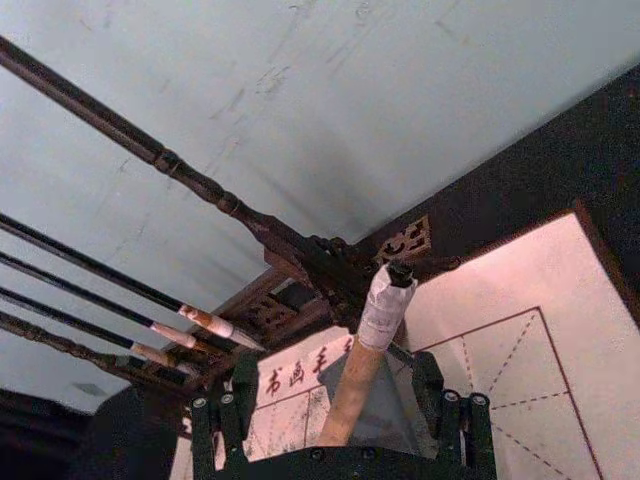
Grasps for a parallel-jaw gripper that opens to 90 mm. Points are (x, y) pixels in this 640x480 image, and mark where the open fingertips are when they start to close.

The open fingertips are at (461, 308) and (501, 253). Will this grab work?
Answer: No

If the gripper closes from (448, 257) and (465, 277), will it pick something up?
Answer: No

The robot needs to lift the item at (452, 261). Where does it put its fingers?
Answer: [[443, 288], [466, 245]]

